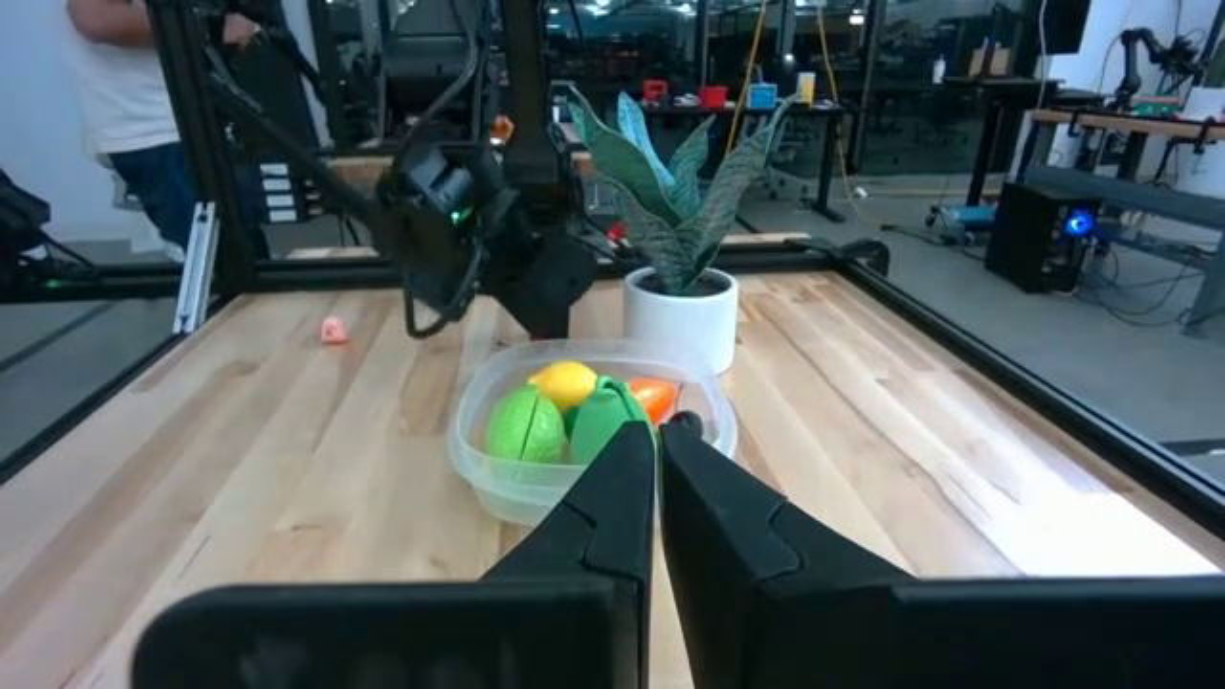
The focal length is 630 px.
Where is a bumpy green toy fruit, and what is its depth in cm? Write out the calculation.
Location: (525, 431)
Endpoints: (489, 423), (563, 423)
Size in the image = 563 - 489 = 74 px
Real size ≈ 4.5 cm
Depth = focal length · real size / size in the image = 630 · 4.5 / 74 = 38.3 cm
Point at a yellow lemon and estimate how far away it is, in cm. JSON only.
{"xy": [563, 379], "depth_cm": 43.4}
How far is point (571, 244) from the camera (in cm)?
49.1
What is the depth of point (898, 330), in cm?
62.0
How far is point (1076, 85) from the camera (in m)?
3.455
